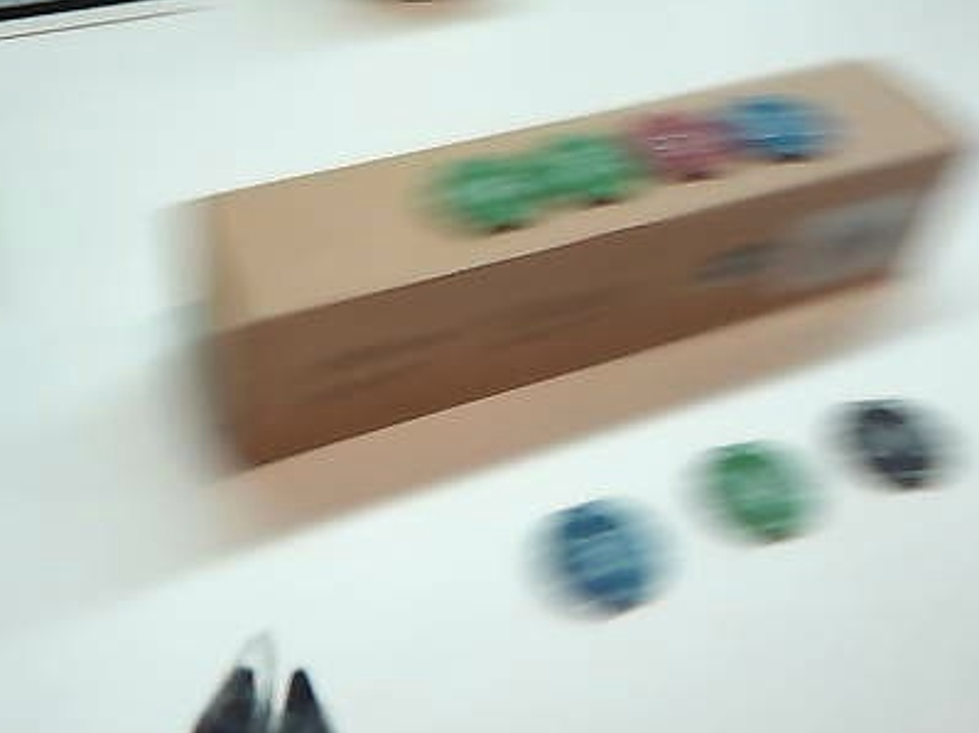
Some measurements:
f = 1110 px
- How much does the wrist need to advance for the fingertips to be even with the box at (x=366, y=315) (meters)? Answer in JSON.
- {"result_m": 0.235}
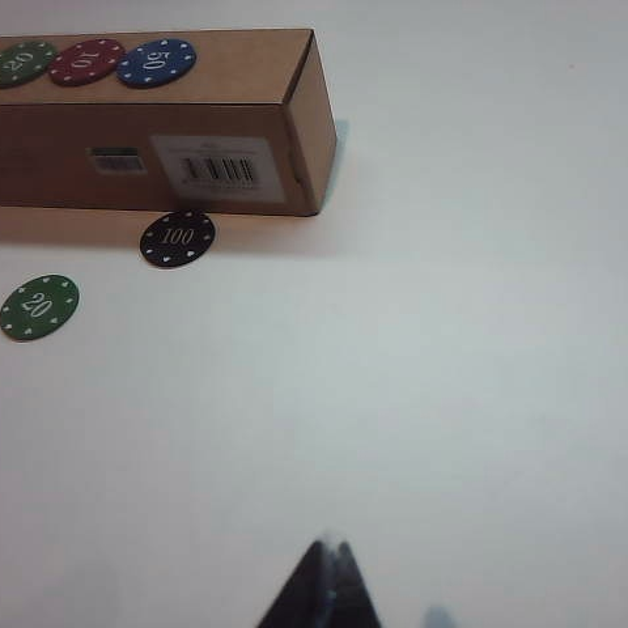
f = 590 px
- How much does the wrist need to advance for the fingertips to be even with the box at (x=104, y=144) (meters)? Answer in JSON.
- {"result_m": 0.232}
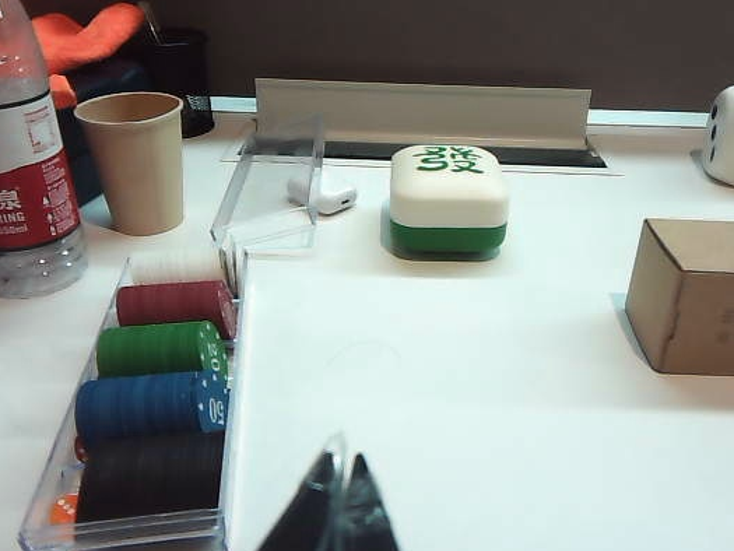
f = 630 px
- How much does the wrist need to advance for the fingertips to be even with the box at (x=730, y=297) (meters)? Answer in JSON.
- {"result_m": 0.217}
